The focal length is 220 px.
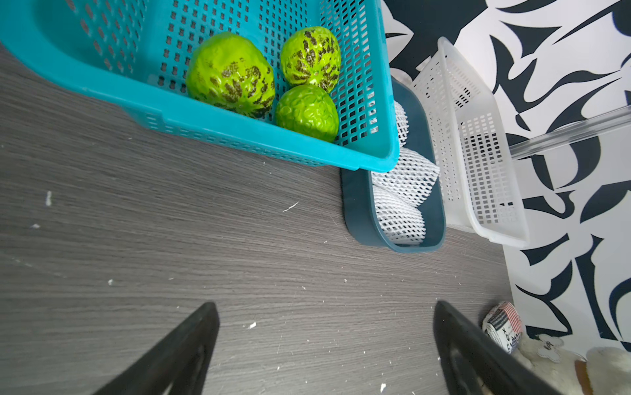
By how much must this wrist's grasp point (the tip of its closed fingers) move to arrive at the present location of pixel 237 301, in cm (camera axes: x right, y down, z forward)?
(-7.8, 4.5, 10.8)

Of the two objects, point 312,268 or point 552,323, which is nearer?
point 312,268

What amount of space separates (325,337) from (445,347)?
0.626ft

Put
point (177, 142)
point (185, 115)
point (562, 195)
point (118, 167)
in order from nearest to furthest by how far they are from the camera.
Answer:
point (185, 115)
point (118, 167)
point (177, 142)
point (562, 195)

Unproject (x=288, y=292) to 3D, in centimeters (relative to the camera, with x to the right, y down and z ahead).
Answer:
(-3.5, 10.1, 23.3)

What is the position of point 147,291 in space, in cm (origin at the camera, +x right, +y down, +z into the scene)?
(-13.4, 7.3, 16.9)

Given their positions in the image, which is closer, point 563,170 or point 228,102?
point 228,102

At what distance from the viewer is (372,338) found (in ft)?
0.925

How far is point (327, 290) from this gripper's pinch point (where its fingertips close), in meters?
0.176

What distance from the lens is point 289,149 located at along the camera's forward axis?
15.1cm

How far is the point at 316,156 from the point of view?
164 millimetres

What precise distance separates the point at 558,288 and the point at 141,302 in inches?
34.23

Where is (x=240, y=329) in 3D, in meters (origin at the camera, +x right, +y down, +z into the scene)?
(-0.073, 0.117, 0.199)

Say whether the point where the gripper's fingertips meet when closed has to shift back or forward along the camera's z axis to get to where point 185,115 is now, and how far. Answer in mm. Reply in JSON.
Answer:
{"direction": "forward", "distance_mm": 22}

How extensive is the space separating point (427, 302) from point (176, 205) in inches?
15.06

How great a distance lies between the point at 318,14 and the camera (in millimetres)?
356

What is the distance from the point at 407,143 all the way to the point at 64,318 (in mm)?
439

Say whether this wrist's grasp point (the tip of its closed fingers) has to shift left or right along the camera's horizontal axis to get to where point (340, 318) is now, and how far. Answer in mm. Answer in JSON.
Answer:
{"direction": "right", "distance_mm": 23}

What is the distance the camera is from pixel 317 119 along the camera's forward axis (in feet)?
0.744

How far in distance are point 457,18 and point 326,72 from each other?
33.1 centimetres

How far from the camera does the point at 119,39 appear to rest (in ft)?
0.528

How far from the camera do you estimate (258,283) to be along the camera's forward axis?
0.217m

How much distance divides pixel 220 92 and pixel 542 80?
0.690 m

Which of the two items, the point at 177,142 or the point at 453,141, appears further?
the point at 453,141

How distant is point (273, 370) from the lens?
20.6 cm

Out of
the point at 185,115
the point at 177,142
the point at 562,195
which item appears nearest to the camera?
the point at 185,115

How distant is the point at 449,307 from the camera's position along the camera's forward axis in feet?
0.287
